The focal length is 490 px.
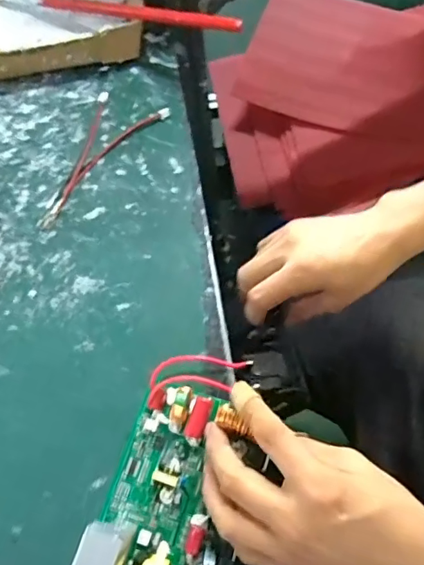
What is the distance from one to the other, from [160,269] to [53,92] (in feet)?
0.67

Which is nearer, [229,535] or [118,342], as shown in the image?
[229,535]

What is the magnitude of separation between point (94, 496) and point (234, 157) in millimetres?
758

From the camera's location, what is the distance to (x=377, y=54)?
0.98 m

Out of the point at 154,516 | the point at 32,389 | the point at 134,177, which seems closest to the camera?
the point at 154,516

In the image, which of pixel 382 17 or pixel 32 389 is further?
pixel 382 17

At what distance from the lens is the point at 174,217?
1.358 feet

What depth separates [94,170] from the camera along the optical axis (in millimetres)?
432

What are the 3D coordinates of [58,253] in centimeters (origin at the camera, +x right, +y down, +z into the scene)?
(-12.5, -2.3, 40.6)

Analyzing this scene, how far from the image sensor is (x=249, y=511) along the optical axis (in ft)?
0.95

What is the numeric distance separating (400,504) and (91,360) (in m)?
0.23

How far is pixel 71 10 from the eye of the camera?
47.3cm

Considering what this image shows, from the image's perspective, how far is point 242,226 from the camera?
1.19 metres

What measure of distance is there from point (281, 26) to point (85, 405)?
85.5cm

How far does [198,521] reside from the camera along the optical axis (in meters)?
0.33

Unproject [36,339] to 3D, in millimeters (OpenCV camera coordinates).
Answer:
(-135, 44, 383)

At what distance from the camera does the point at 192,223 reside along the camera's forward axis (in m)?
0.41

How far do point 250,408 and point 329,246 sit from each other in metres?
0.14

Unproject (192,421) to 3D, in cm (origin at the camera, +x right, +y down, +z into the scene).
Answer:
(-1.4, 9.6, 33.9)

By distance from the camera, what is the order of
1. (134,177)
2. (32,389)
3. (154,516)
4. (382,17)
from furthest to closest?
(382,17) → (134,177) → (32,389) → (154,516)

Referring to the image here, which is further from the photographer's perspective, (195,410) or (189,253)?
(189,253)

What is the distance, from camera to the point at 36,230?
413mm

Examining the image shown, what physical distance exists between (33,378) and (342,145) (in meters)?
0.73
